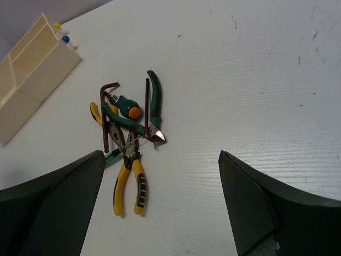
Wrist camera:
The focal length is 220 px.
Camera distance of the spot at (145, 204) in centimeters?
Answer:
32.2 centimetres
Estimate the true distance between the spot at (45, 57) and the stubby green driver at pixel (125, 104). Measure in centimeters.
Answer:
29.9 centimetres
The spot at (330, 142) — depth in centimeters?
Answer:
24.0 centimetres
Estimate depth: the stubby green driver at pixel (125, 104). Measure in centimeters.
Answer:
38.3 centimetres
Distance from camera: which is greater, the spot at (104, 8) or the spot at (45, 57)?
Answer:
The spot at (104, 8)
